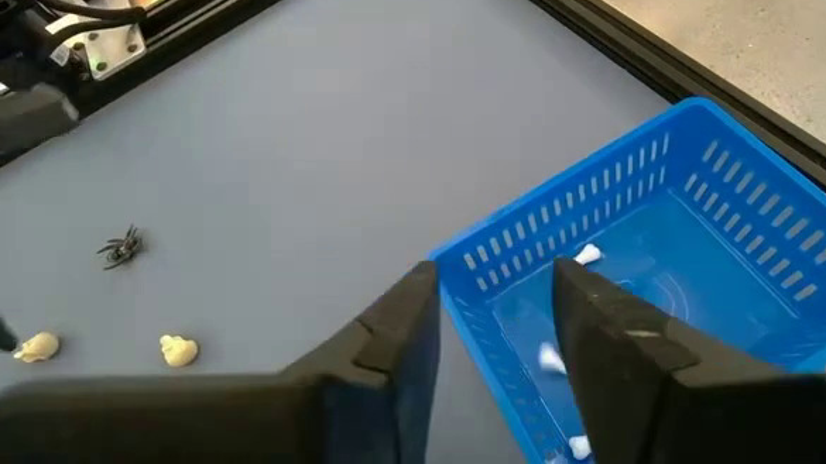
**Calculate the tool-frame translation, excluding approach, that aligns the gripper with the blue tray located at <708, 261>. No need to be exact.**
right by 117mm and down by 47mm

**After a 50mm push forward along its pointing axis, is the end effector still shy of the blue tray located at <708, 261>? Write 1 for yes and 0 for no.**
1

